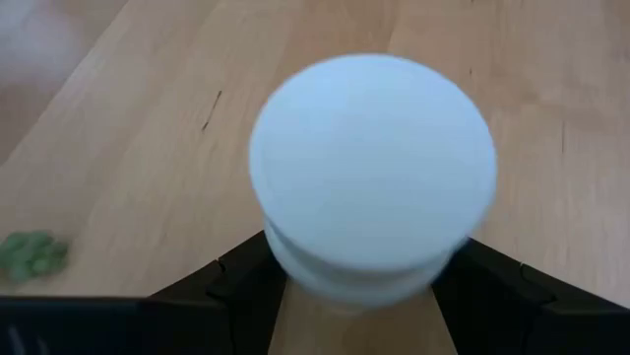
The distance between the lens and the spot at pixel 331,83 is 2.7 inches.
The camera sees the spot at pixel 451,117 at a depth of 2.6 inches.
Along the camera's viewing axis, the spot at pixel 234,17 is 5.5 inches out.
The spot at pixel 417,324 sits 3.6 inches from the camera.
The distance from the spot at pixel 79,258 to the spot at pixel 502,130 is 5.8 inches.
